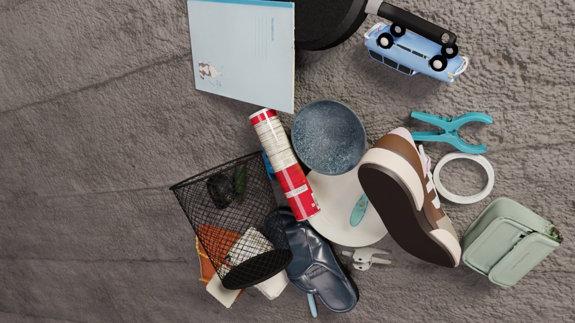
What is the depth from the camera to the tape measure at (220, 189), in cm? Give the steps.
Edges: (212, 175), (228, 205)
Real size parallel to the image plane ≈ 7.4 cm
Apparent size = √((228 − 212)² + (205 − 175)²) = 34 px
Focal length ≈ 410 px
Distance from the camera = focal length × real size / apparent size = 410 × 7.4 / 34 = 89.2 cm
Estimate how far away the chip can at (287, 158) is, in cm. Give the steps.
Edges: (260, 109), (310, 217)
Real size parallel to the image plane ≈ 22.2 cm
Apparent size = √((310 − 260)² + (217 − 109)²) = 119 px
Distance from the camera = focal length × real size / apparent size = 410 × 22.2 / 119 = 76.5 cm
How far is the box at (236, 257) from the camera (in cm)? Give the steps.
Edges: (272, 244), (221, 303)
Real size parallel to the image plane ≈ 16.4 cm
Apparent size = √((272 − 221)² + (303 − 244)²) = 78 px
Distance from the camera = focal length × real size / apparent size = 410 × 16.4 / 78 = 86.2 cm
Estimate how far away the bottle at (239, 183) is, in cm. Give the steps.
Edges: (240, 164), (239, 204)
Real size parallel to the image plane ≈ 8.5 cm
Apparent size = √((240 − 239)² + (204 − 164)²) = 40 px
Distance from the camera = focal length × real size / apparent size = 410 × 8.5 / 40 = 87.1 cm
